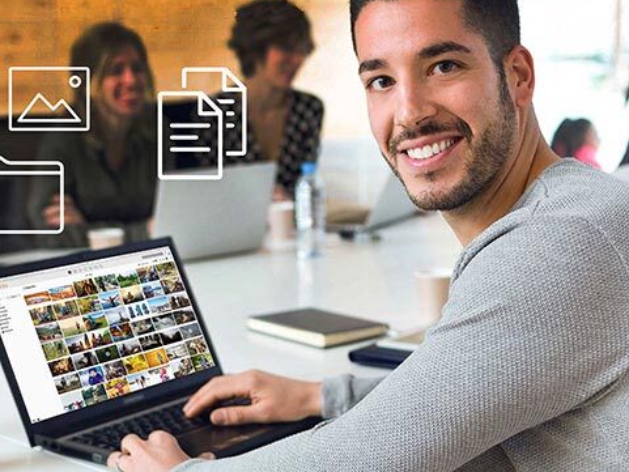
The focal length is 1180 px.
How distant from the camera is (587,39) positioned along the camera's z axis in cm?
367

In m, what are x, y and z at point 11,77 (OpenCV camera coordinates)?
(-0.98, -0.51, 3.80)

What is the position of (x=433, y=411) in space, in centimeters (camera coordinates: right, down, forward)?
(10, 15, 99)

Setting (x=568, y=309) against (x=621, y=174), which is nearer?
(x=568, y=309)

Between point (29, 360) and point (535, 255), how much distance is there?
0.74 m

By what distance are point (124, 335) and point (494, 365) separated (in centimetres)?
73

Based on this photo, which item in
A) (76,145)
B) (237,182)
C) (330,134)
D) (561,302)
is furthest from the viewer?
(330,134)

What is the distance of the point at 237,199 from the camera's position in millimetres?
2923

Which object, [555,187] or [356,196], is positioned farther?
[356,196]

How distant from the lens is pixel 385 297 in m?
2.47

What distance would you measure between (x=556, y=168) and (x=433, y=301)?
1111mm

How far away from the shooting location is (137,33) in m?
3.60

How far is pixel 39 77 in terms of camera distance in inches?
136

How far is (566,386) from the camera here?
1.01m

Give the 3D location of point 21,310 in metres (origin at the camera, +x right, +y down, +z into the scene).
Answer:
(-0.37, 0.10, 1.51)

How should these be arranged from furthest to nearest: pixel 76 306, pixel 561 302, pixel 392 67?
pixel 76 306 > pixel 392 67 > pixel 561 302

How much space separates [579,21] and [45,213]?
1.74 m

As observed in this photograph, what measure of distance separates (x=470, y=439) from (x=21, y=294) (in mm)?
737

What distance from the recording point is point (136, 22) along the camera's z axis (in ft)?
11.9

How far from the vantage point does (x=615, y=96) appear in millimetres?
3623

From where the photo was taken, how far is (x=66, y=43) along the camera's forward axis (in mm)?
3466

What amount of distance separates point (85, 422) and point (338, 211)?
2.40m

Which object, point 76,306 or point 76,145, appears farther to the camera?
point 76,145
